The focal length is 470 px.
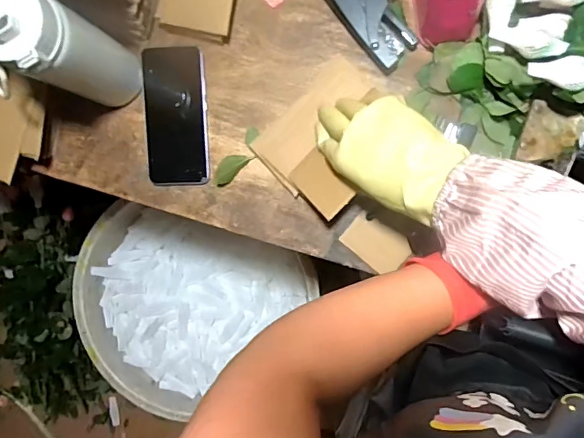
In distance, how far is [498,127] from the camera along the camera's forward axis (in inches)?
20.58

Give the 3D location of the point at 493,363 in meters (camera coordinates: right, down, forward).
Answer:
(0.191, 0.136, 0.420)

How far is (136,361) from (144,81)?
75.7cm

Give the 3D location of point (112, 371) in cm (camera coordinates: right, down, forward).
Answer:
(-41.0, 35.6, 111.0)

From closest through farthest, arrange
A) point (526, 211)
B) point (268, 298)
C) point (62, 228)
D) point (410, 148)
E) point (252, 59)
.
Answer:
point (526, 211), point (410, 148), point (252, 59), point (268, 298), point (62, 228)

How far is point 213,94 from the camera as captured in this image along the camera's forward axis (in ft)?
1.881

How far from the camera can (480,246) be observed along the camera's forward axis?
0.354 m

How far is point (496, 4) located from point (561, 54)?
0.090 meters

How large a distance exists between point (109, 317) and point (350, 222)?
77.8 cm

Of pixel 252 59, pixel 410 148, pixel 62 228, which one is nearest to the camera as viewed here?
pixel 410 148

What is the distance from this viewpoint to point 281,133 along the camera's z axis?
0.550 metres

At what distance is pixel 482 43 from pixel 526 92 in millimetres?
73

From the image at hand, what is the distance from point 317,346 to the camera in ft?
1.011

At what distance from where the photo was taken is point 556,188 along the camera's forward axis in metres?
0.326

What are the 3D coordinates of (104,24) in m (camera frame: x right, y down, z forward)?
(-0.199, -0.208, 0.536)

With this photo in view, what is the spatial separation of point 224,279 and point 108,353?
0.313 metres

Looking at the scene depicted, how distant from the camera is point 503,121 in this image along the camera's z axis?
52.0cm

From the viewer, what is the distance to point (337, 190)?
50.9 centimetres

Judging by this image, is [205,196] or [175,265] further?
[175,265]

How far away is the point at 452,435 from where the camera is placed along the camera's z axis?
223mm

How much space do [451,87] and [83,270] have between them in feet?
2.880

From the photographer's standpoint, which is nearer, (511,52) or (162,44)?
(511,52)

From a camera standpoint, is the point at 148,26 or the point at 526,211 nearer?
the point at 526,211
